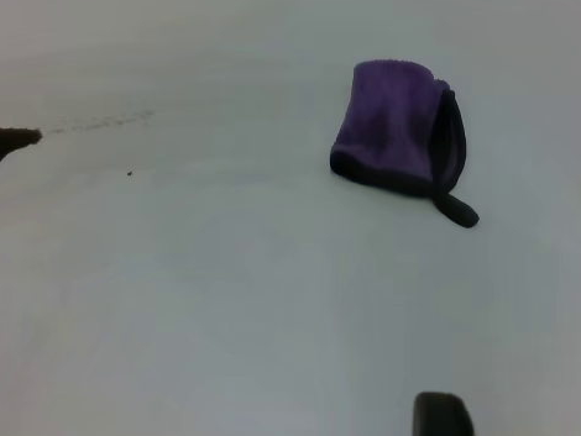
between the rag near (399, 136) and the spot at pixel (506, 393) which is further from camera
That would be the rag near (399, 136).
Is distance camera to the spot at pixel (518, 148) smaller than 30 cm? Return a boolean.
False
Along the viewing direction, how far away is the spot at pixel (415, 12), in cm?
It's roughly 69.7 cm from the lens.
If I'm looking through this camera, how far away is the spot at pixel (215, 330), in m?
It's 0.525 m away.
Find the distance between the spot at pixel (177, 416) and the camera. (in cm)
The spot at pixel (177, 416) sits about 49.1 cm away.
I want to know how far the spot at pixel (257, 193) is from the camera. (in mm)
Approximately 589 mm.
